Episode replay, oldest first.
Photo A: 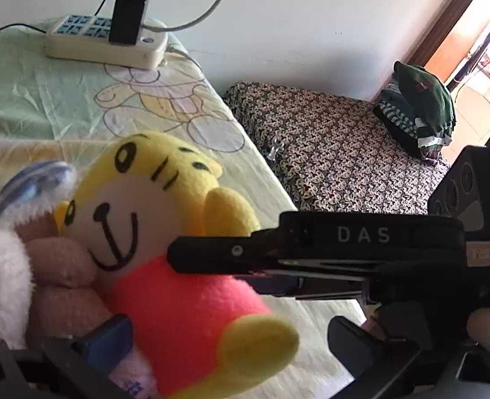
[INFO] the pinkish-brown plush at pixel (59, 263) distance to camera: 13.3 cm
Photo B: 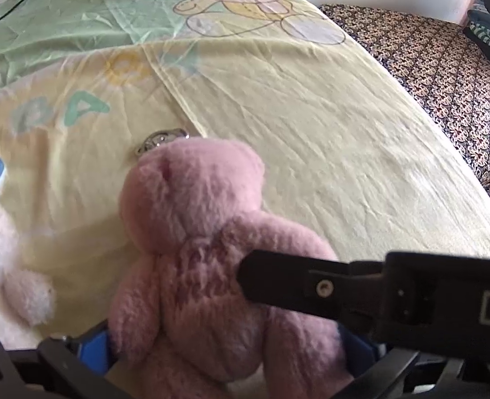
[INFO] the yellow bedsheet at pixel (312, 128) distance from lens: 22.3 cm
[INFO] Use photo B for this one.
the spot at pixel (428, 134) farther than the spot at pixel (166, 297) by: 12.3 cm
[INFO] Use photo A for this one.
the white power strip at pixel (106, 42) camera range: 36.5 cm
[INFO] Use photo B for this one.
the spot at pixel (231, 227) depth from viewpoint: 11.9 cm
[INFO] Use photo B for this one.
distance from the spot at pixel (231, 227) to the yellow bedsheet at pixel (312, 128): 13.0 cm
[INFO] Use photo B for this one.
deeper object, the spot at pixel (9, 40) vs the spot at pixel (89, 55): The spot at pixel (9, 40)
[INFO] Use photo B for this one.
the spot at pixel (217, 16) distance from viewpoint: 30.1 cm
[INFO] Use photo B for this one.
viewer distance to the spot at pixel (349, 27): 56.9 cm
